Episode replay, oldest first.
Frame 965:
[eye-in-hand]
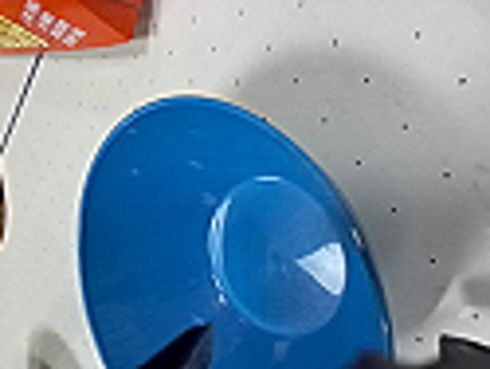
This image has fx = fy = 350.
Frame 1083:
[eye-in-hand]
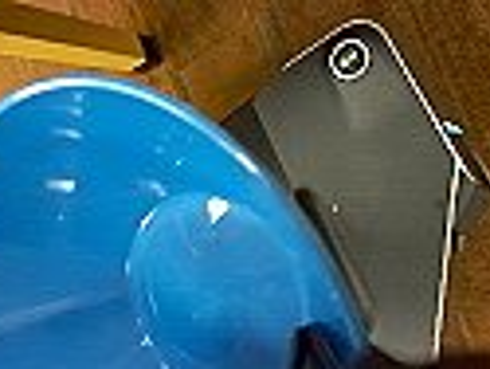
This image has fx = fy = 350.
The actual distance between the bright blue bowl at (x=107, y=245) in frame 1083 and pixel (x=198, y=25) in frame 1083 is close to 89 cm.
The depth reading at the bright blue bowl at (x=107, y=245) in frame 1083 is 19 cm.
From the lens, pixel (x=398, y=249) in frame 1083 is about 48 cm away.
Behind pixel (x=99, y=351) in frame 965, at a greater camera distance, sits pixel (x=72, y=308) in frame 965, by 16 cm.
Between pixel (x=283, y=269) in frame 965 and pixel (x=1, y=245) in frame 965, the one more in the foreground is pixel (x=283, y=269) in frame 965.
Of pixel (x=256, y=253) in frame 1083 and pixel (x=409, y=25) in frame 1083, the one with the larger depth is pixel (x=409, y=25) in frame 1083.
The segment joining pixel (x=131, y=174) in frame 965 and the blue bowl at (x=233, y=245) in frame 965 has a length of 6 cm.
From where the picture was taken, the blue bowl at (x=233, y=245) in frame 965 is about 19 cm away.
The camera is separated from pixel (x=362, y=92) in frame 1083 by 48 cm.
